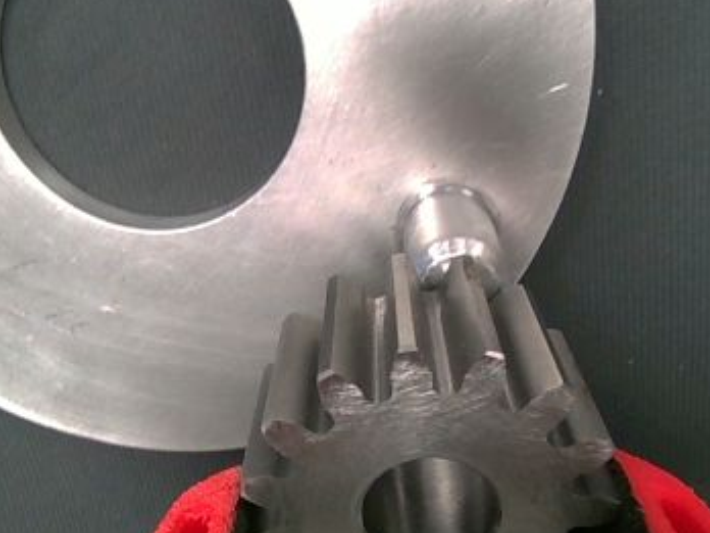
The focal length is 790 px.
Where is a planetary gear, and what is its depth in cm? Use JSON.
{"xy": [429, 446], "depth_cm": 8.1}
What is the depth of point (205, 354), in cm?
13.9
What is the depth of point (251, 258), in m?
0.132
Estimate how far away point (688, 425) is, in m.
0.149
